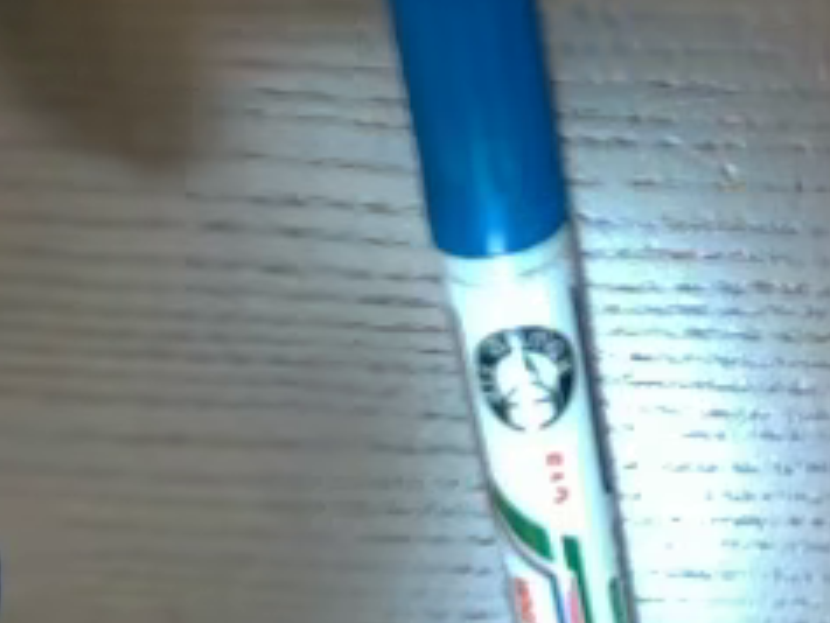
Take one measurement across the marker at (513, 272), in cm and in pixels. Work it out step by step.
Physical span ≈ 1.4 cm
Endpoints: (445, 283), (577, 262)
Apparent span = √((577 - 445)² + (283 - 262)²) = 134 px
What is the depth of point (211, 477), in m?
0.15
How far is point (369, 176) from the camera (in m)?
0.13
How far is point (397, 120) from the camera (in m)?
0.13
